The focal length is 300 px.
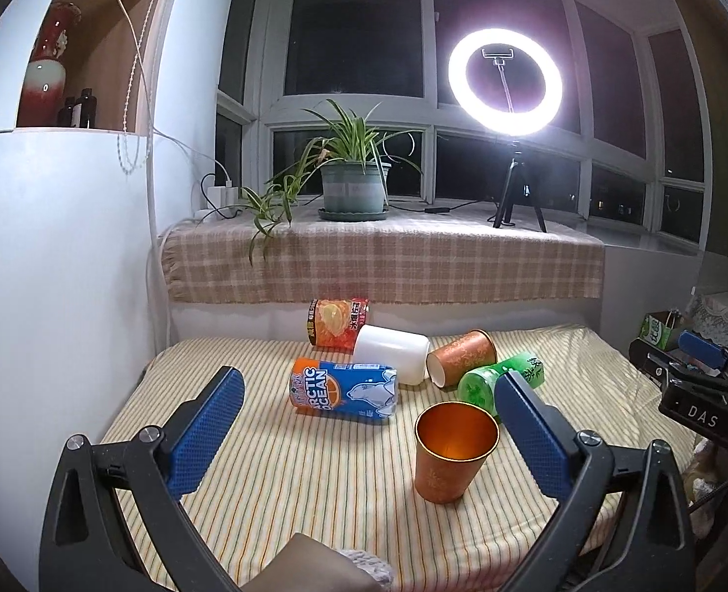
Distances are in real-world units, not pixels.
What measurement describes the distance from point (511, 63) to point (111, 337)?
934 millimetres

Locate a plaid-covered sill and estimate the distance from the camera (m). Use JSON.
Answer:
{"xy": [385, 265], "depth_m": 0.515}

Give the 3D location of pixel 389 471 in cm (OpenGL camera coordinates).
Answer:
(2.6, -18.1, -27.5)

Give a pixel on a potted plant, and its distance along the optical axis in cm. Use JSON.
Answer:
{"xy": [354, 188], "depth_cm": 56.0}

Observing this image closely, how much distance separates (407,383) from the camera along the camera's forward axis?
0.400 meters

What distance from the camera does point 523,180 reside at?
1.826 ft

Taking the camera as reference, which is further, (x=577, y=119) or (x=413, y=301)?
(x=577, y=119)

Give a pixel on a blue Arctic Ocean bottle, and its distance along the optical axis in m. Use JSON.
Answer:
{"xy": [345, 390], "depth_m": 0.332}

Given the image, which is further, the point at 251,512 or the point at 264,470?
the point at 264,470

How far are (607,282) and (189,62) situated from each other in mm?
1114

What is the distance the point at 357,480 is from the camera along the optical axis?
26.4 cm

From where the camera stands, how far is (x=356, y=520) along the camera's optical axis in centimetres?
21.9

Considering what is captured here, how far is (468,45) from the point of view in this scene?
46.6 cm

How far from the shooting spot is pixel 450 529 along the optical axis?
204 millimetres

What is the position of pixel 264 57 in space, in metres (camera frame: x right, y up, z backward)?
(-0.419, 0.987, -0.924)

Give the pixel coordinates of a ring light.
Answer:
(505, 82)

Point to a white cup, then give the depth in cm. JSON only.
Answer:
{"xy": [391, 354], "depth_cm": 39.3}

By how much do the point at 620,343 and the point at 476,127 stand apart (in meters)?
1.016

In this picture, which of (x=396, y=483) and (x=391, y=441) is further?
(x=391, y=441)

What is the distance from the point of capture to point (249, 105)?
97.5 cm

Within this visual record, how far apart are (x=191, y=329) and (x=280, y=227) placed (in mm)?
283

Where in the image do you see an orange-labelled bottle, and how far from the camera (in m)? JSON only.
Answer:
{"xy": [338, 322], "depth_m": 0.467}

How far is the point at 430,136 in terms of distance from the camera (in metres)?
1.111
